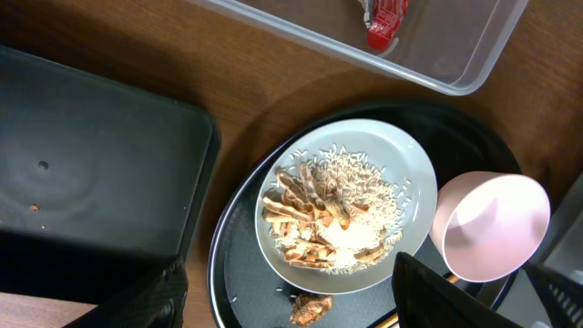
- Tell me the width of the pinkish bowl in the real world. Tell me briefly.
- In reality, the pinkish bowl is 0.119 metres wide.
- Is the pinkish bowl or is the white plate the farther one from the camera? Use a full sentence.
- Comparing the white plate and the pinkish bowl, the more distant object is the pinkish bowl.
- What's the length of the vector from the white plate seen at column 371, row 137 to the pinkish bowl seen at column 493, row 213? Use a full sentence.
- As the crow flies, the white plate seen at column 371, row 137 to the pinkish bowl seen at column 493, row 213 is 0.187 metres.
